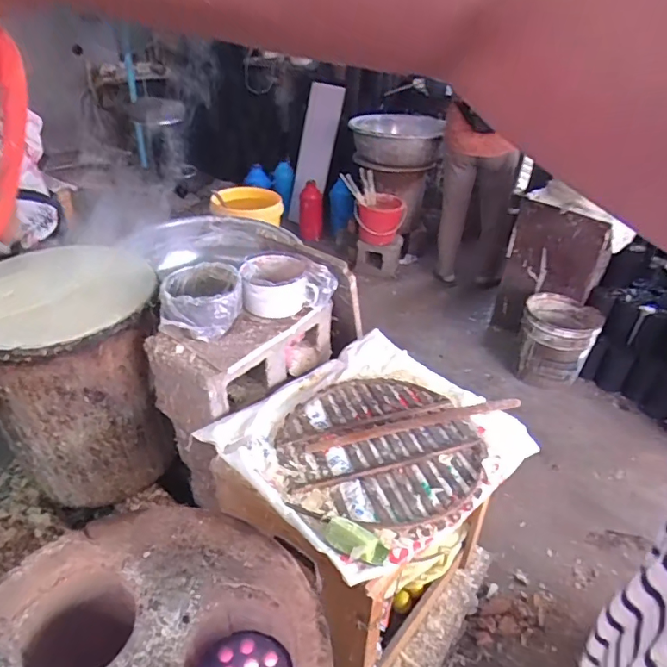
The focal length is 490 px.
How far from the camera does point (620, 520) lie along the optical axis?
60.21 inches

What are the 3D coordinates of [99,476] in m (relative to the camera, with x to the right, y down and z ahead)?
(-0.517, 0.315, 1.091)

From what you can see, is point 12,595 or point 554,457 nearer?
point 12,595

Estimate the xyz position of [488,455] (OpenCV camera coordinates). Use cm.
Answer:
(27.7, 21.8, 88.5)

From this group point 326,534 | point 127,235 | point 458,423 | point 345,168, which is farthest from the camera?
point 345,168

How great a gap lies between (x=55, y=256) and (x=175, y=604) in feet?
2.629

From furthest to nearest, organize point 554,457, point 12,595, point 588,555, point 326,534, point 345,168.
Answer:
point 345,168, point 554,457, point 588,555, point 326,534, point 12,595

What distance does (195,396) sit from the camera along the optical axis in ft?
3.127

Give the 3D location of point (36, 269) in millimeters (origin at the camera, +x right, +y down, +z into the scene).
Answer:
(-602, -130, 1001)

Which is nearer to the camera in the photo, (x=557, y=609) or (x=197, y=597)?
(x=197, y=597)

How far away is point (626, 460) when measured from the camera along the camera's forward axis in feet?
5.646

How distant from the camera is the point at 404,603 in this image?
3.614 ft

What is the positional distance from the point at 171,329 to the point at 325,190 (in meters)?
2.072

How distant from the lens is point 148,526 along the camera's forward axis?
1.876 feet

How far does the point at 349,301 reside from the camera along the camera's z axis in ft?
3.619

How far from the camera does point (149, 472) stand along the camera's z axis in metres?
1.186

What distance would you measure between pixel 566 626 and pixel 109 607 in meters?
1.182

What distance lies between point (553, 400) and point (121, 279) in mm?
1672

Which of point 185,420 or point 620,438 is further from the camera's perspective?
point 620,438

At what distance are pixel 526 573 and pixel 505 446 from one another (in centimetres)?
69.8

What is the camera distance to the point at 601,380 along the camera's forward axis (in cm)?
207.2

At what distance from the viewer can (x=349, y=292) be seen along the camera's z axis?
1078 millimetres

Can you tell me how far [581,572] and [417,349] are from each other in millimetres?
1085
